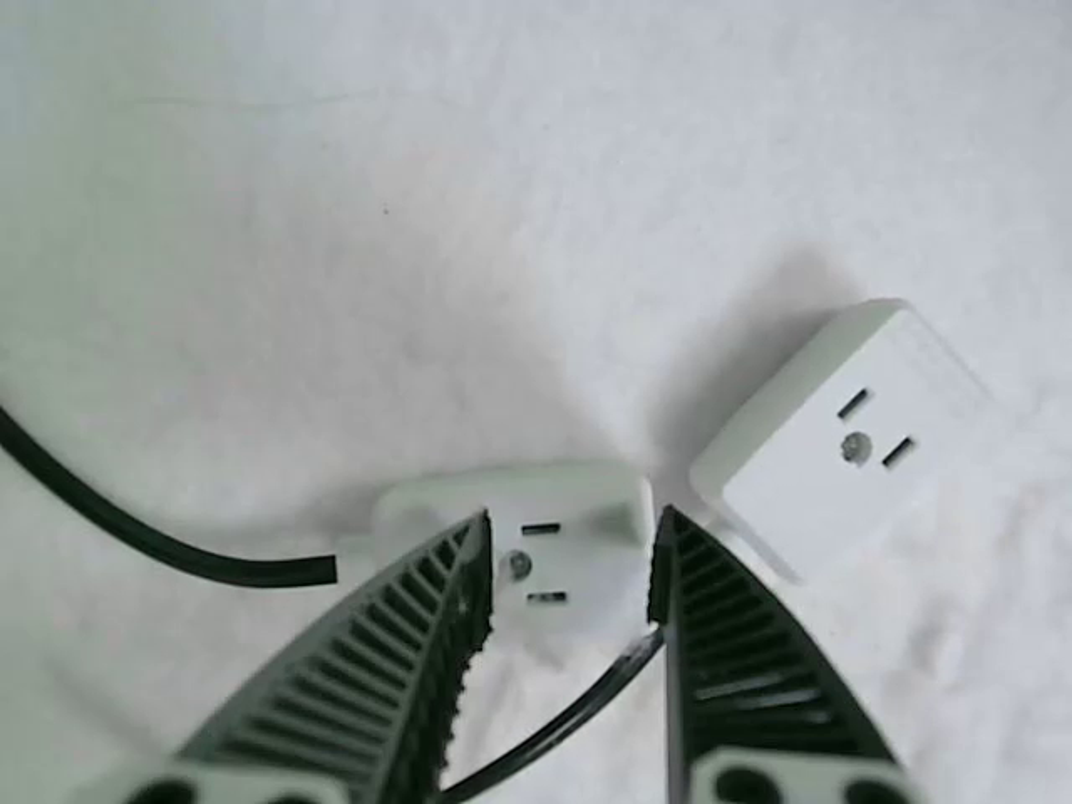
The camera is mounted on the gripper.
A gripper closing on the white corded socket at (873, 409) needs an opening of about 0.030m.
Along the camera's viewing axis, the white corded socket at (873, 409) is 0.128m out.
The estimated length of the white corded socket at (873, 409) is 0.047m.
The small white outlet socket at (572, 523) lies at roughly 0.126m from the camera.
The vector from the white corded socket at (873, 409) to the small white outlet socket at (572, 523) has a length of 0.054m.
